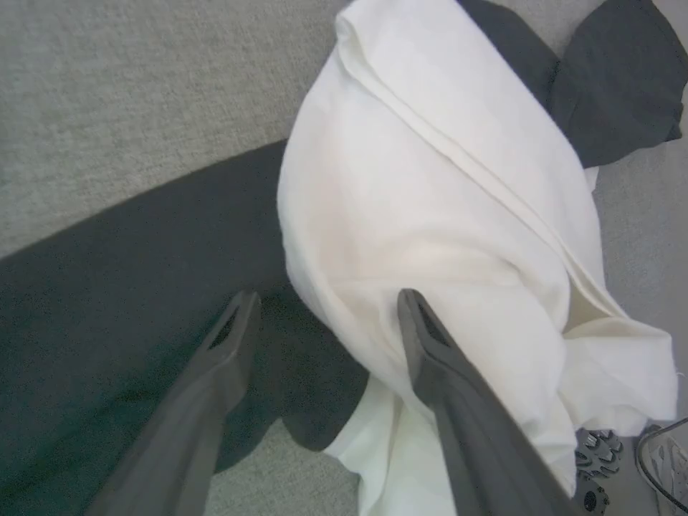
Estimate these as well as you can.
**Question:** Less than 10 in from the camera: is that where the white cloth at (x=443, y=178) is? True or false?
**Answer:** true

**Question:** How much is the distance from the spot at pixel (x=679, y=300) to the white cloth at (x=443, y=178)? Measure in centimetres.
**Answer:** 25.6

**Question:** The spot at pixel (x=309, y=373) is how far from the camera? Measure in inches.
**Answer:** 4.9

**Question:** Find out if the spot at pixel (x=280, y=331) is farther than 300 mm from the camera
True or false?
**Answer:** false

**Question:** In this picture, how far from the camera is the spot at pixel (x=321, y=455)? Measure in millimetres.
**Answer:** 132

